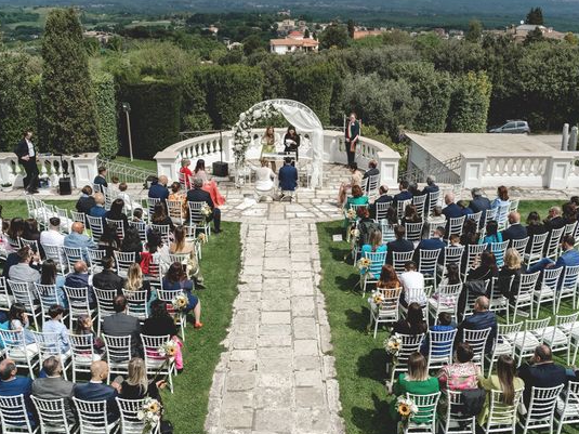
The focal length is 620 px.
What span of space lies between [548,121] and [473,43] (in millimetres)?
9477

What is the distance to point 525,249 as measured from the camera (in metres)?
12.2

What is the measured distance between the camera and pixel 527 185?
1818cm

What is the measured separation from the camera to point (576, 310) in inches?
434

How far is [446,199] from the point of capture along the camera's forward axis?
42.4ft

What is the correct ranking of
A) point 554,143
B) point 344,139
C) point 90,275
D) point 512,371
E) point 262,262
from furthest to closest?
1. point 554,143
2. point 344,139
3. point 262,262
4. point 90,275
5. point 512,371

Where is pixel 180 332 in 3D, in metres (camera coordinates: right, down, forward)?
(-1.79, 1.90, 10.19)

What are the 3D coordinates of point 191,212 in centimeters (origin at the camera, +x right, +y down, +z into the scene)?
(-218, -10, 1374)

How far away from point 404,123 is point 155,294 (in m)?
31.1

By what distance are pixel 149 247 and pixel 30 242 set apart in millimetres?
2486

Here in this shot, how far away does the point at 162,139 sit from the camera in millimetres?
28476

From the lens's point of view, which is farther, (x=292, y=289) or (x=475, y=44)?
(x=475, y=44)

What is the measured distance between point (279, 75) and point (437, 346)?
31991mm

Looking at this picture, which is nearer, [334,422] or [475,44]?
[334,422]

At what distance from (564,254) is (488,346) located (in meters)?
2.90

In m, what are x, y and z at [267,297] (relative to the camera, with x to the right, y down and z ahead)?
(-0.40, 1.49, 11.56)

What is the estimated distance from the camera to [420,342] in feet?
28.5

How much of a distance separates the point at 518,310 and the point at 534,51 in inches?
1885

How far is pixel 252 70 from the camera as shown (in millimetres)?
31485

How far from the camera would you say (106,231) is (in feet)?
38.5

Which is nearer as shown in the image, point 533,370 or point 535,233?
point 533,370

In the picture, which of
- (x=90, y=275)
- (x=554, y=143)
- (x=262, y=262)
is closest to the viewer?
(x=90, y=275)

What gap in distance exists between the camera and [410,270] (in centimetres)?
1012
